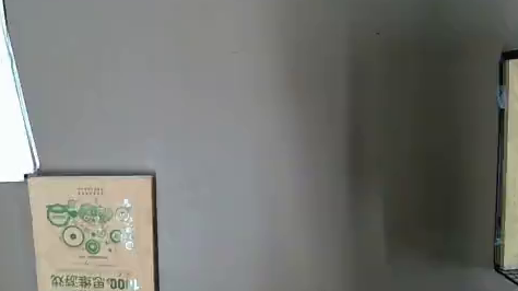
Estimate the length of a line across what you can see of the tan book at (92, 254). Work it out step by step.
Real span ≈ 17.4 cm
Edges: (36, 256), (155, 252)
Span in pixels = √((155 − 36)² + (256 − 252)²) = 119 px
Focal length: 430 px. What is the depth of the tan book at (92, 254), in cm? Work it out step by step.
Distance = focal length × real span / span in pixels = 430 × 17.4 / 119 = 62.9 cm
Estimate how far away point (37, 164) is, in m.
0.59
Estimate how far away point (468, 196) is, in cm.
57.8
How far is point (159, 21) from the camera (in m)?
0.56
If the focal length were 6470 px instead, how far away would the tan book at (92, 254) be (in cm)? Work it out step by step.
Distance = focal length × real span / span in pixels = 6470 × 17.4 / 119 = 946.0 cm
